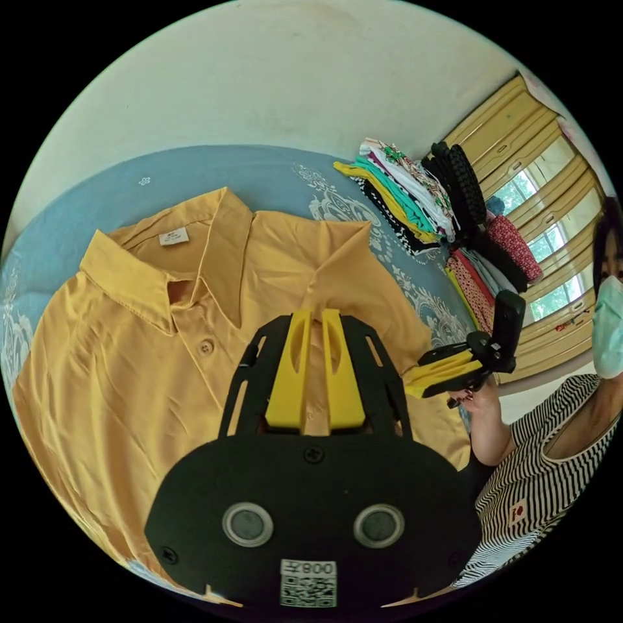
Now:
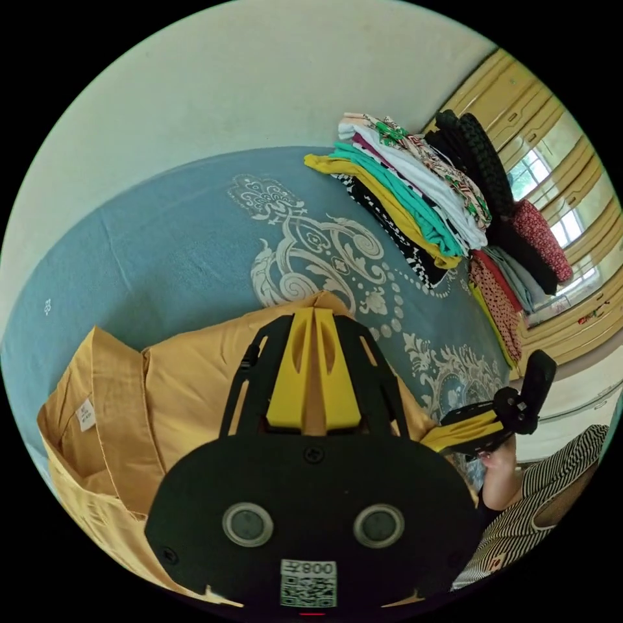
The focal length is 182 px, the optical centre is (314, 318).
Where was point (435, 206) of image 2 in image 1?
[416, 200]
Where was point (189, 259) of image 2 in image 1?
[274, 189]
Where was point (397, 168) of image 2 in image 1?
[394, 176]
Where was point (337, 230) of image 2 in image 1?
[353, 205]
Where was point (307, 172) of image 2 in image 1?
[336, 172]
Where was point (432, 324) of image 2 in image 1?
[412, 271]
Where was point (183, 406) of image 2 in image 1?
[270, 241]
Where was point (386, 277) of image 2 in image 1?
[382, 236]
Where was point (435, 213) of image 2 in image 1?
[415, 204]
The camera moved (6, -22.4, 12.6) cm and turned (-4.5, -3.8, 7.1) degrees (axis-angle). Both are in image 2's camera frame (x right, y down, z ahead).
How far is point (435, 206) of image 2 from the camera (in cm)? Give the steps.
In image 1: (416, 200)
Lens distortion: too large to triangulate
Estimated depth ~ 27.4 cm
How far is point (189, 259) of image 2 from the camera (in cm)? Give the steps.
In image 1: (274, 189)
Lens distortion: too large to triangulate
Estimated depth ~ 19.8 cm
